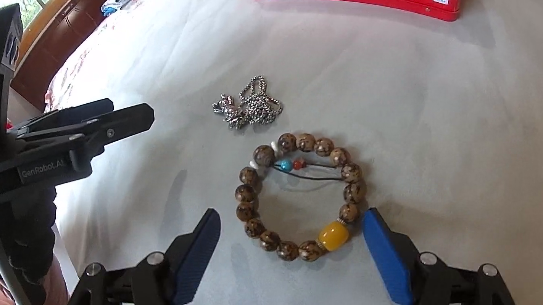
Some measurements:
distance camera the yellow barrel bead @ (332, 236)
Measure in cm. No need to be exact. 11 centimetres
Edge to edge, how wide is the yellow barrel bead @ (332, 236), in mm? 16 millimetres
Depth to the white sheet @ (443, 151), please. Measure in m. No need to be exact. 0.12 metres
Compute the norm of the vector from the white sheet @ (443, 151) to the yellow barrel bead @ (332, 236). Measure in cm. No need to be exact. 9 centimetres
